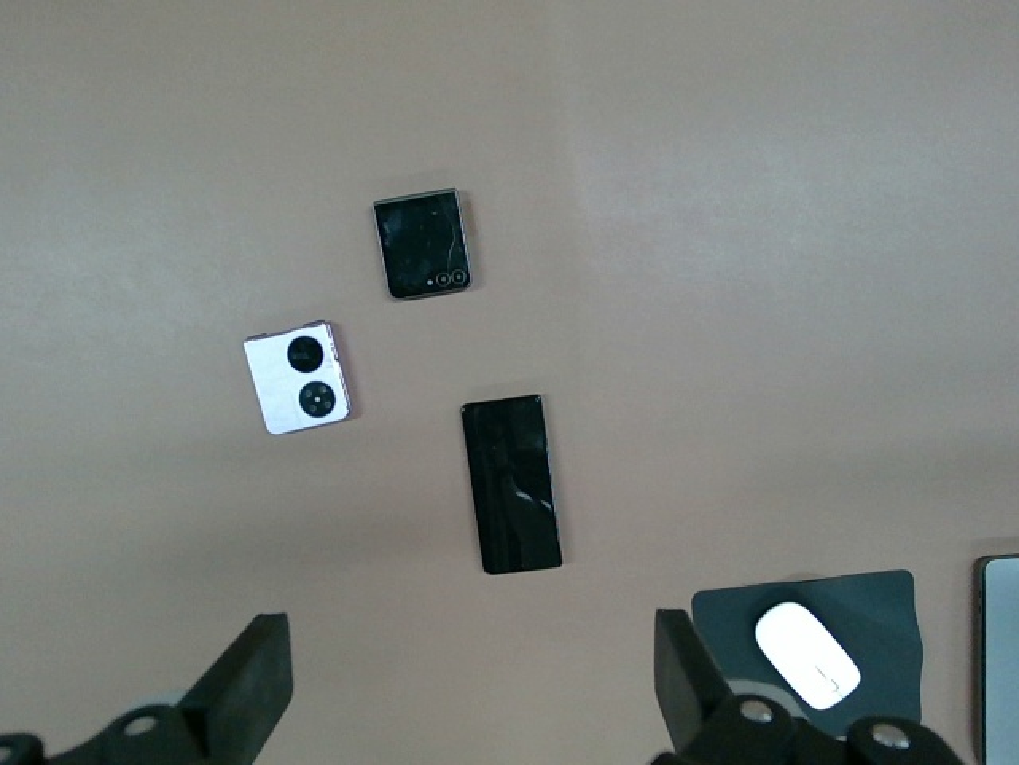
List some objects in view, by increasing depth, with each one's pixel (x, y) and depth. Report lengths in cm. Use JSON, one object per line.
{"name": "black smartphone", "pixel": [422, 243], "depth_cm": 52.0}
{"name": "white folded flip phone", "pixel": [298, 378], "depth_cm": 53.2}
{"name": "black smartphone", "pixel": [507, 439], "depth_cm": 54.8}
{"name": "white computer mouse", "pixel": [790, 636], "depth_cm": 55.0}
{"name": "dark mouse pad", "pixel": [871, 615], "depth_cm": 56.6}

